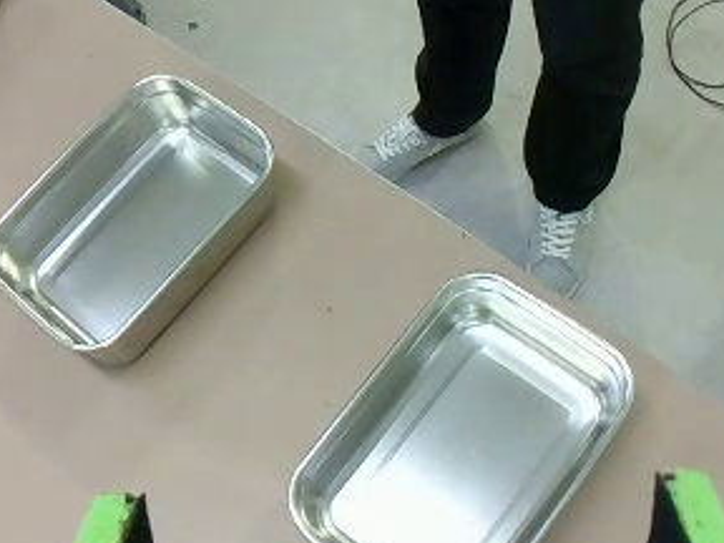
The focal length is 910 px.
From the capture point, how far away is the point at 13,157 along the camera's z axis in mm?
660

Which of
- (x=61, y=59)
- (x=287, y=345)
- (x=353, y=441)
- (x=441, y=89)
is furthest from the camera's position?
(x=441, y=89)

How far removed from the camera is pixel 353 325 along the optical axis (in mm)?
578

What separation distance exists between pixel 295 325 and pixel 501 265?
13.9 cm

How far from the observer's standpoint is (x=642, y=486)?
51.9 centimetres

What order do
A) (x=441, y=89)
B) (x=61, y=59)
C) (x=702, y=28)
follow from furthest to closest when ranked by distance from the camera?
(x=702, y=28) > (x=441, y=89) > (x=61, y=59)

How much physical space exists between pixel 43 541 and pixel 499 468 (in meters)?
0.29

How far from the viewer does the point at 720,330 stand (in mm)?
1478

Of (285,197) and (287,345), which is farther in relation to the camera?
(285,197)

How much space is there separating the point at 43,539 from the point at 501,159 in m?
1.27

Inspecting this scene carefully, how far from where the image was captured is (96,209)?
2.067 ft

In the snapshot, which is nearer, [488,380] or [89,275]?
[488,380]

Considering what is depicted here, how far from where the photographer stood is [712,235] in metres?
1.55

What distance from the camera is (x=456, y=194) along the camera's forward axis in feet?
5.40

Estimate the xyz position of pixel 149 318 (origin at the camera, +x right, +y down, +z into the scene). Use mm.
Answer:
(-132, 29, 553)

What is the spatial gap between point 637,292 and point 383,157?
51.3cm

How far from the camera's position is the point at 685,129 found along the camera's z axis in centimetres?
164.1

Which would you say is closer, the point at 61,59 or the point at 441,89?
the point at 61,59

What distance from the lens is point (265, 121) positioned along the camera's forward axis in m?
0.65

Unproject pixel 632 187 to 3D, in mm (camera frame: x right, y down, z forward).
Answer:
(493, -153, 1605)

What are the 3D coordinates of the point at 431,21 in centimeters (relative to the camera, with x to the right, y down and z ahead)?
(10.7, -38.7, 136.8)

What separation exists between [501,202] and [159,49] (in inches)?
40.56

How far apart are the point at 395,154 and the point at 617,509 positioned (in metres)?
1.17
